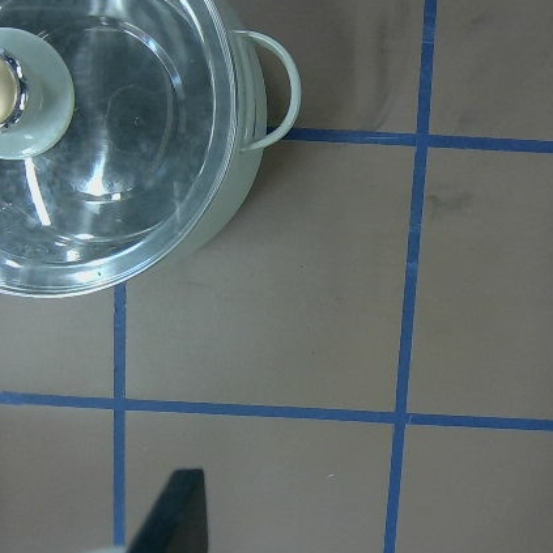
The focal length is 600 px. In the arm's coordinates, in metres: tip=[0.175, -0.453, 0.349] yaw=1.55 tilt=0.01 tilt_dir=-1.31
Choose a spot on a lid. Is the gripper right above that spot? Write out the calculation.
Lid: pixel (117, 136)
Spot straight below the gripper: (359, 283)
Error right in the image ≈ -0.157 m
Error up in the image ≈ 0.115 m
Image right, in the arm's axes = (cos(yaw), sin(yaw)) = (cos(1.55), sin(1.55)) = (0.021, 1.000)
Image up, in the arm's axes = (-sin(yaw), cos(yaw)) = (-1.000, 0.021)
Move = error right × image right + error up × image up = -0.157 × (0.021, 1.000) + 0.115 × (-1.000, 0.021) = (-0.118, -0.155) m
Target = tip + move = (0.175, -0.453) + (-0.118, -0.155) = (0.057, -0.608) m
Length of the move = √((-0.118)² + (-0.155)²) = 0.195 m
Lined up (within 0.02 m)? 0.195 ≥ 0.02, so no
